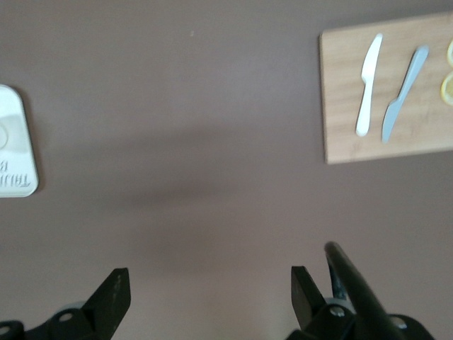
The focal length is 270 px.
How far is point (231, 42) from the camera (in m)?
0.497
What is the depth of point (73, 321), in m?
0.100
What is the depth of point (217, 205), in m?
0.572
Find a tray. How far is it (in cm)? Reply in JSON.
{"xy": [15, 142], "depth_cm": 54.7}
